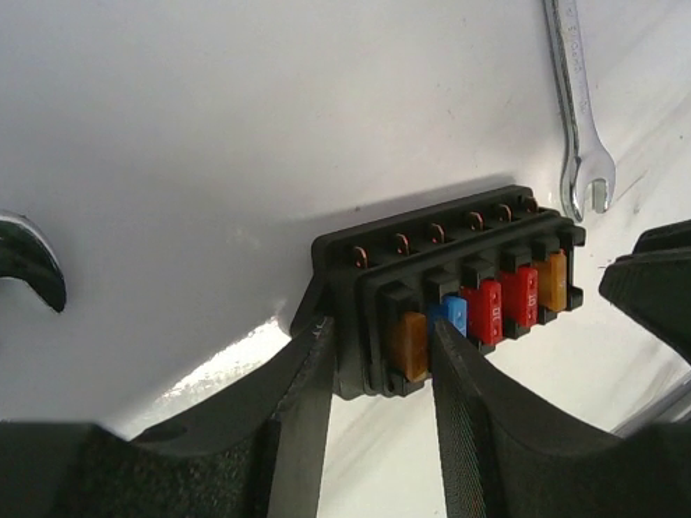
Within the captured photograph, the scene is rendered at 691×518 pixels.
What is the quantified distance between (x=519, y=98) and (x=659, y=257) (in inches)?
3.40

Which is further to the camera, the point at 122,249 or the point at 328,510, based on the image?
the point at 328,510

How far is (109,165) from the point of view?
5.03 inches

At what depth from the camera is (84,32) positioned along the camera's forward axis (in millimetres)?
119

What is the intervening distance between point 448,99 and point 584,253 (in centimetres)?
11.4

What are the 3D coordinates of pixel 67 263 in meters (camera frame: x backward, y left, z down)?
(-0.127, 0.062, 0.001)

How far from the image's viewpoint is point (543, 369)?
0.25 meters

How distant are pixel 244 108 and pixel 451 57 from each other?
0.248ft

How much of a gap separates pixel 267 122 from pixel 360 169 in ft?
0.11

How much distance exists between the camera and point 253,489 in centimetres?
7.3

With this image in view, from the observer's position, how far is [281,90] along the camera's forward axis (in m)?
0.15

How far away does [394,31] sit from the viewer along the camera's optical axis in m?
0.16

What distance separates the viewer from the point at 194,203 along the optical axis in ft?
0.46

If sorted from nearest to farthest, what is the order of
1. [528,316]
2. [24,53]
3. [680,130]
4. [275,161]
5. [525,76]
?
1. [24,53]
2. [275,161]
3. [528,316]
4. [525,76]
5. [680,130]

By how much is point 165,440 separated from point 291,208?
91mm

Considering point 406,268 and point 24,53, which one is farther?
point 406,268

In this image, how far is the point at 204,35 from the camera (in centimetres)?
13.3

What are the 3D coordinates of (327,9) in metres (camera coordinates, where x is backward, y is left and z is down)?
(-0.150, 0.005, -0.068)

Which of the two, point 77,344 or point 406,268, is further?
point 406,268

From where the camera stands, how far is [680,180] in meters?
0.29

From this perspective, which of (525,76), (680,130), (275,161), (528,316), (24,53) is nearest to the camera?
(24,53)

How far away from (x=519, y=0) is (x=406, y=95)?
6.3cm

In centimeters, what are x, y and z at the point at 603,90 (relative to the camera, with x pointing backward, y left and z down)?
(-23.0, -11.3, -7.4)
